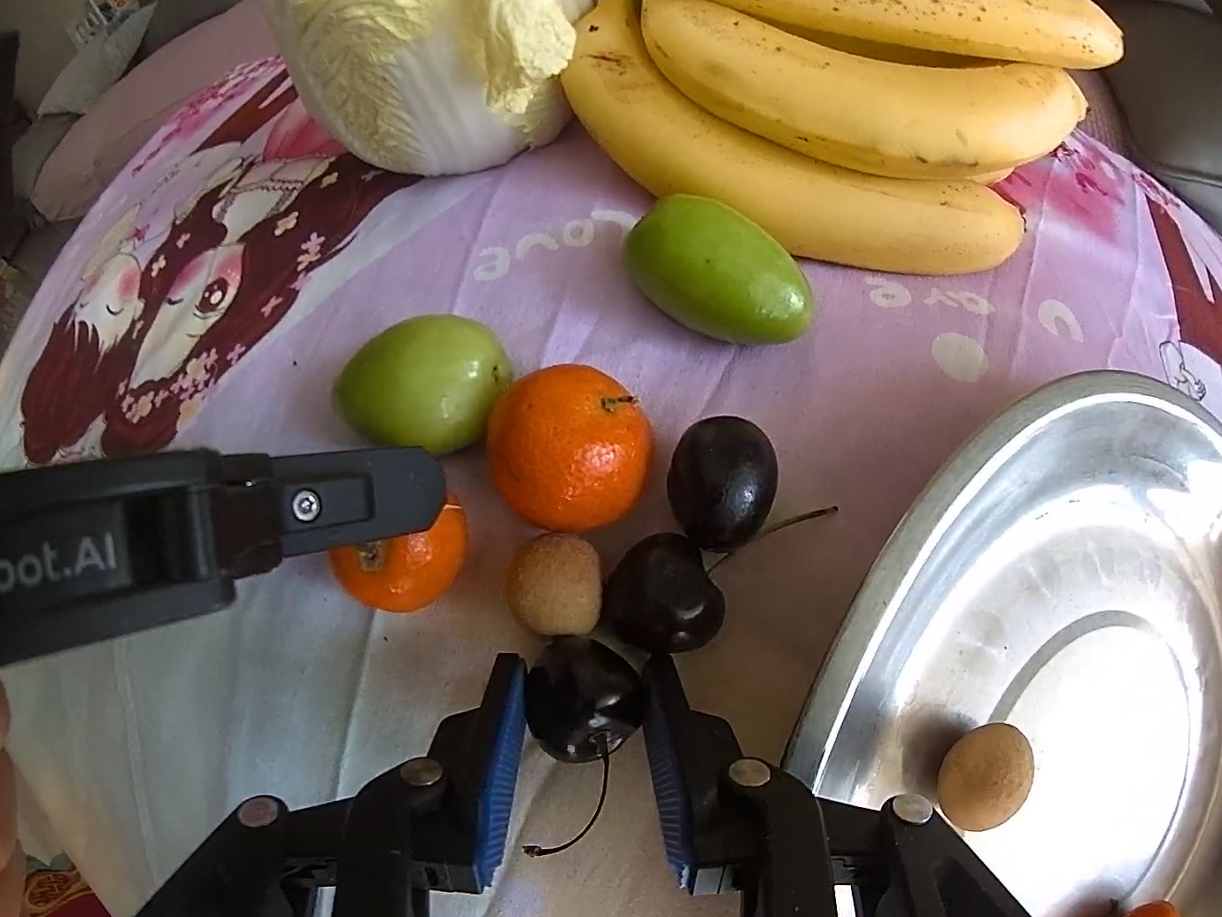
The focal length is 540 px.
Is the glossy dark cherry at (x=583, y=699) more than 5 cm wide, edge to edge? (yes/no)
no
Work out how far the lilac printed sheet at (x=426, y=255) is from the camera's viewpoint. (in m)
0.174 m
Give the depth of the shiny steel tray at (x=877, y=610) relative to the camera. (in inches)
3.6 in
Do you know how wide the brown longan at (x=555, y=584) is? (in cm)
2.3 cm
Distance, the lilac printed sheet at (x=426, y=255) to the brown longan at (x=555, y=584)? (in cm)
13.2 cm
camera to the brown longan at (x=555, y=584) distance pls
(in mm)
124 mm
